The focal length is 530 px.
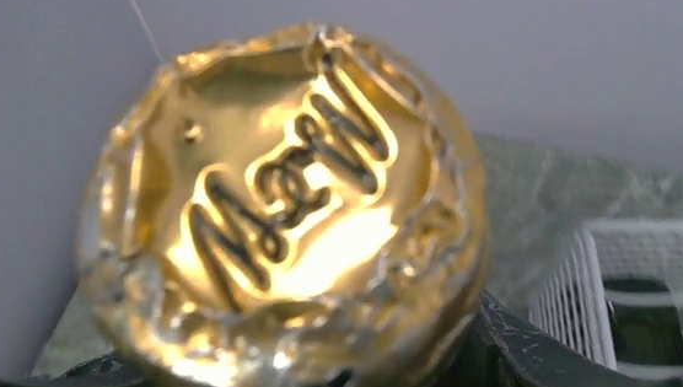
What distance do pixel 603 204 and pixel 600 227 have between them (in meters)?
0.186

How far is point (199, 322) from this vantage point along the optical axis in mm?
66

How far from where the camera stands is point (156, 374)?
2.54 inches

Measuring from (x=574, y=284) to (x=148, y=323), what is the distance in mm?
254

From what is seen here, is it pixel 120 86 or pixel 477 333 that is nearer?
pixel 477 333

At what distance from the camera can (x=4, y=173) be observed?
389 millimetres

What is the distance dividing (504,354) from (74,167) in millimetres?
444

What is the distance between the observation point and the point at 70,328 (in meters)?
0.425

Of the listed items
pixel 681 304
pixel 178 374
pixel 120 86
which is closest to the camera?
pixel 178 374

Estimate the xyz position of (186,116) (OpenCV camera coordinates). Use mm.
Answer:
(-22, -11, 77)

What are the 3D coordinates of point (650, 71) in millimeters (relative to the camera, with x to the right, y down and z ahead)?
(219, -87, 359)

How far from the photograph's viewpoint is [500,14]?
0.364m

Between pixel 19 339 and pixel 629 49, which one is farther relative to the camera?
pixel 19 339

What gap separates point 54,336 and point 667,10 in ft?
1.619

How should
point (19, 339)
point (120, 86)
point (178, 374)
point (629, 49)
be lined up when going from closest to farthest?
1. point (178, 374)
2. point (629, 49)
3. point (19, 339)
4. point (120, 86)

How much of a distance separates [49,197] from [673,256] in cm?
43.6

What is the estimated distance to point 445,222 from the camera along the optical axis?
0.230ft

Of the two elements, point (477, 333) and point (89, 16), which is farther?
point (89, 16)

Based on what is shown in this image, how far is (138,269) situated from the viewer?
6.7 cm

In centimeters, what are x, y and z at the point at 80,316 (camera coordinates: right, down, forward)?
(-20.3, 9.7, 42.9)

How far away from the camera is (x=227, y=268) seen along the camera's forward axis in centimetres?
6.9

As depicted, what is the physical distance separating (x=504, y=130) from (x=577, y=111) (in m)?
0.066

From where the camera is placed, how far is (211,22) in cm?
47.2
